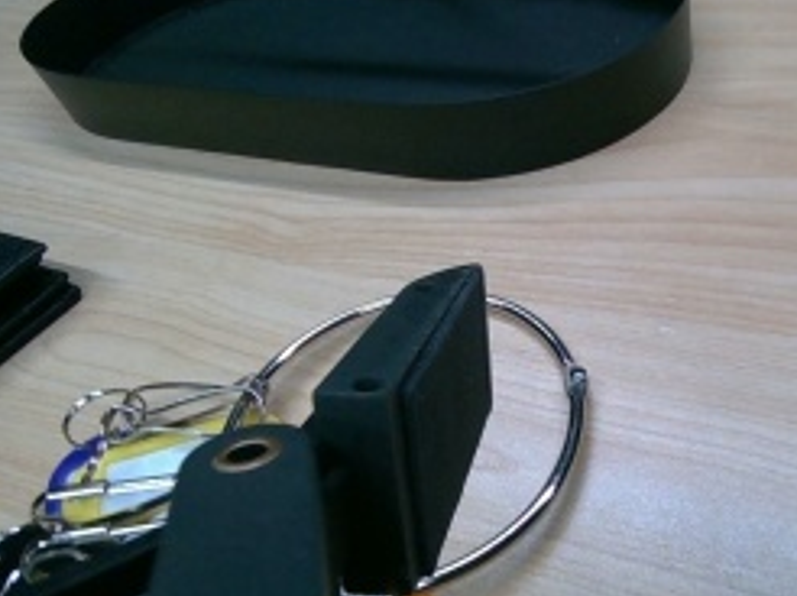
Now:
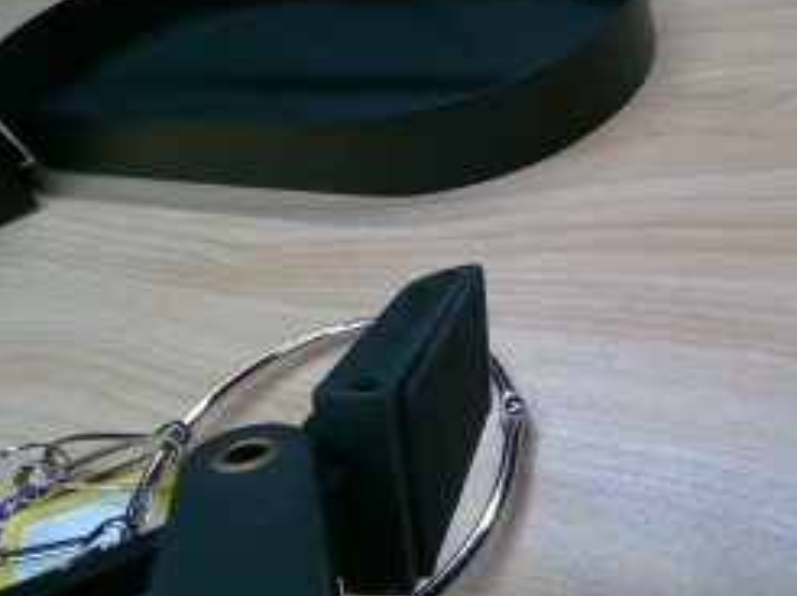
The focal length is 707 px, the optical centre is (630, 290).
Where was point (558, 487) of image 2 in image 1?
[618, 450]
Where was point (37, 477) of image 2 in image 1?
[119, 421]
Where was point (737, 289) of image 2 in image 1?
[777, 282]
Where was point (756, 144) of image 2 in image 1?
[790, 152]
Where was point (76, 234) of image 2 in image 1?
[127, 199]
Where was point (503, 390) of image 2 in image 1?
[564, 361]
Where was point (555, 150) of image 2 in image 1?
[600, 146]
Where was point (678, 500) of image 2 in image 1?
[730, 465]
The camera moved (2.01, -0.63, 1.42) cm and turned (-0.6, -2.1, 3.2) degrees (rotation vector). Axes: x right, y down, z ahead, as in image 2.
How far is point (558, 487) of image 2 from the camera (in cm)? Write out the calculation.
Match in image 1: (618, 450)
Lens distortion: small
With the camera's turn undone = (618, 450) rotated by (0.6, 2.1, -3.2) degrees = (653, 442)
Shift in x = 653 − 558 = 95 px
Pixels from centre = 653 − 630 = 23 px
Depth = (focal length × move right − pixels from centre × move ahead) ÷ shift = (707 × 2.01 − 23 × 1.42) ÷ 95 = (1421.07 − 32.66) ÷ 95 = 1388.41 ÷ 95 = 14.6 cm
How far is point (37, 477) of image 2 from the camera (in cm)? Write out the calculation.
Match in image 1: (119, 421)
Lens distortion: small
With the camera's turn undone = (119, 421) rotated by (0.6, 2.1, -3.2) degrees = (166, 437)
Shift in x = 166 − 37 = 129 px
Pixels from centre = 166 − 630 = -464 px
Depth = (focal length × move right − pixels from centre × move ahead) ÷ shift = (707 × 2.01 − (-464) × 1.42) ÷ 129 = (1421.07 − (-658.88)) ÷ 129 = 2079.95 ÷ 129 = 16.1 cm
